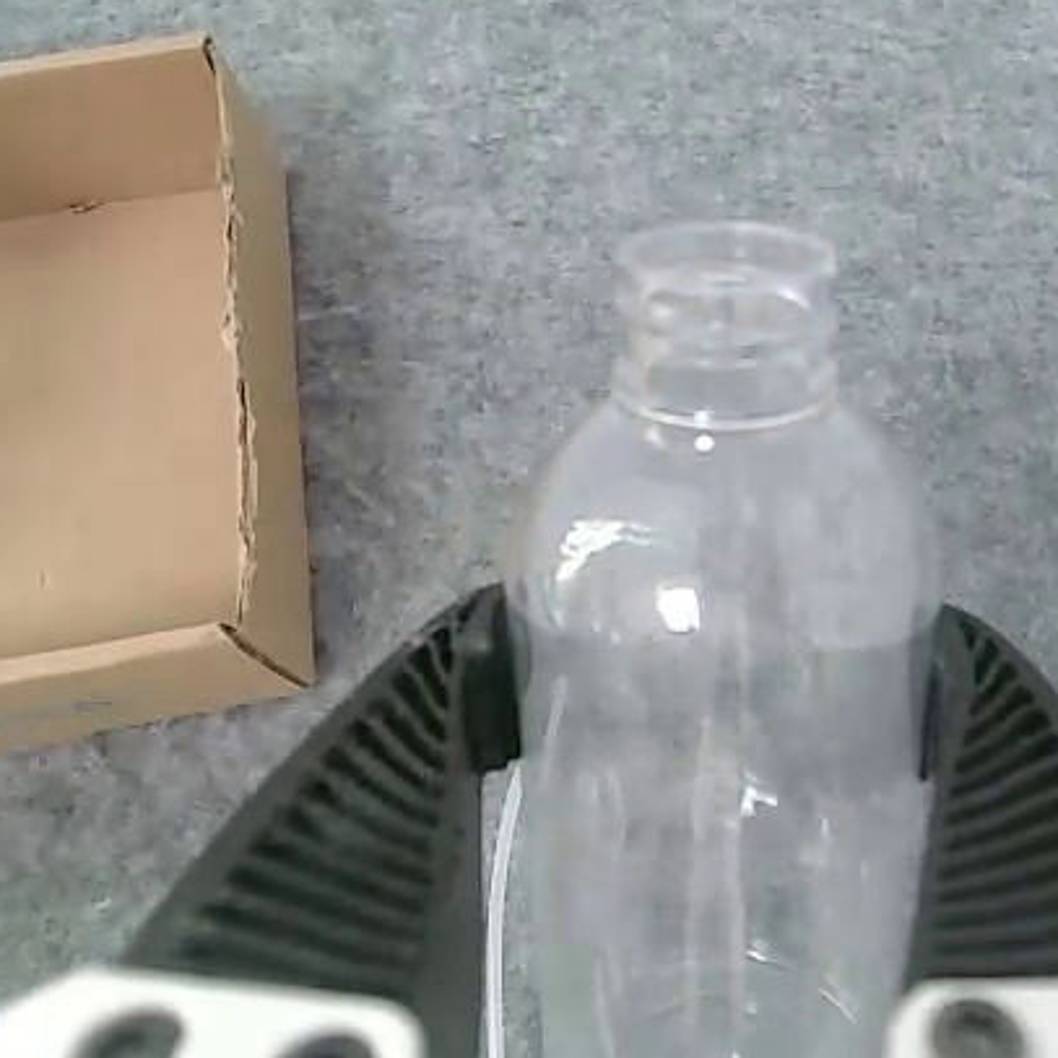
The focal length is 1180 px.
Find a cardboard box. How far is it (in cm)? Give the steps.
Position in the image: (100, 562)
Edge pixels: (58, 58), (100, 728)
Size in the image = sqrt((100 - 58)**2 + (728 - 58)**2) = 671 px
Actual size ~ 16.0 cm
Depth = focal length * actual size / size in the image = 1180 * 16.0 / 671 = 28.1 cm
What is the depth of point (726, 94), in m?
0.336
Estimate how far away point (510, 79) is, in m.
0.342
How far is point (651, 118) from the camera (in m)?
0.334
